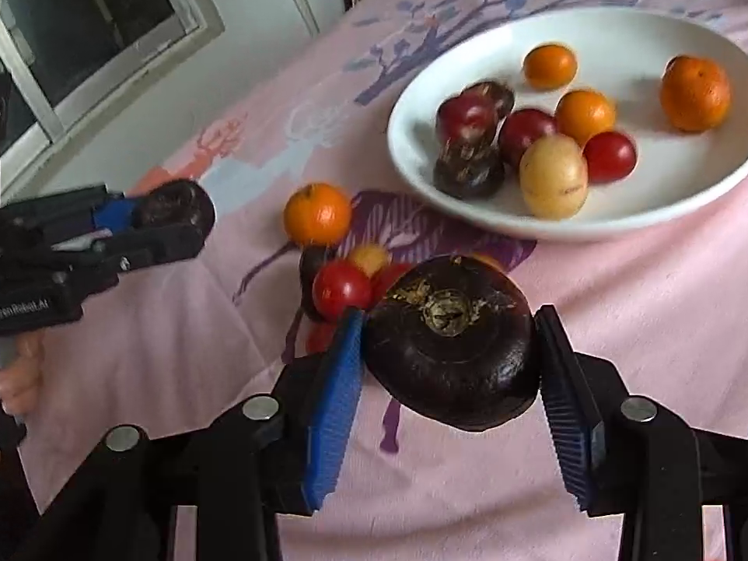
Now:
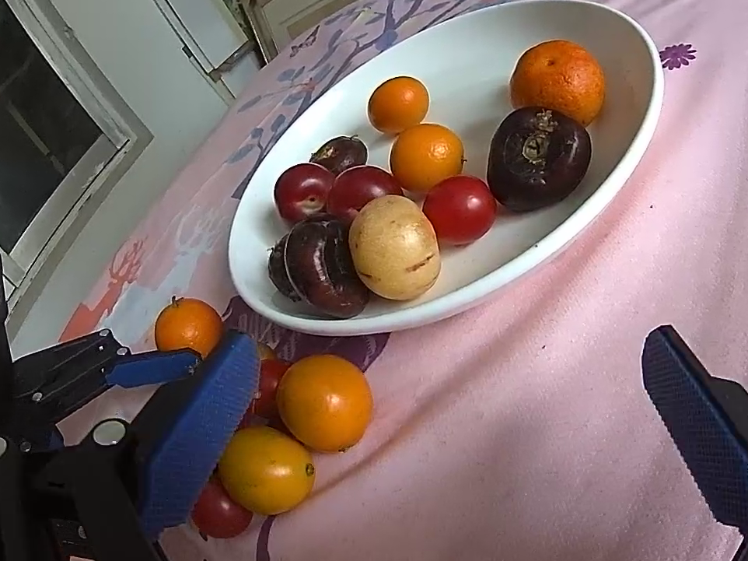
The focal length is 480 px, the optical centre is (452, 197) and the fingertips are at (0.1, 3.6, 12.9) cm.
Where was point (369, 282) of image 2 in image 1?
[528, 197]
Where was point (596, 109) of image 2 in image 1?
[721, 119]
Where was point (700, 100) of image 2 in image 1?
out of view
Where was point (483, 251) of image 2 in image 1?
[619, 197]
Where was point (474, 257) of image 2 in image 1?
[612, 199]
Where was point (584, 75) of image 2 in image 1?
[721, 91]
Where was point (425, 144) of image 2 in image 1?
[587, 104]
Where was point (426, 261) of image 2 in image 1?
[577, 189]
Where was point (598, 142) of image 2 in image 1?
[718, 143]
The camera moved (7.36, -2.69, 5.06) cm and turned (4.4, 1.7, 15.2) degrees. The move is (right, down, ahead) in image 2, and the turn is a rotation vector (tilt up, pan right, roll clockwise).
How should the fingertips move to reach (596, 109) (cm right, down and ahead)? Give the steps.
In image 1: (721, 119)
Lens distortion: too large to triangulate
Depth ≈ 21.1 cm
Right of the camera ≈ 6.6 cm
Down from the camera ≈ -4.1 cm
Offset = (right, down, depth) - fingertips = (6.6, -4.1, 21.1) - (0.1, 3.6, 12.9) = (6.5, -7.7, 8.2) cm
If I closed now, would that point be between the fingertips? no
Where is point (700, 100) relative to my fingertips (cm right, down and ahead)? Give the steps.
In image 1: out of view, so can't triangulate
Depth ≈ 21.1 cm
Right of the camera ≈ 12.3 cm
Down from the camera ≈ -4.8 cm
Offset = (right, down, depth) - fingertips = (12.3, -4.8, 21.1) - (0.1, 3.6, 12.9) = (12.2, -8.4, 8.2) cm
If I closed now, would that point be between the fingertips? no
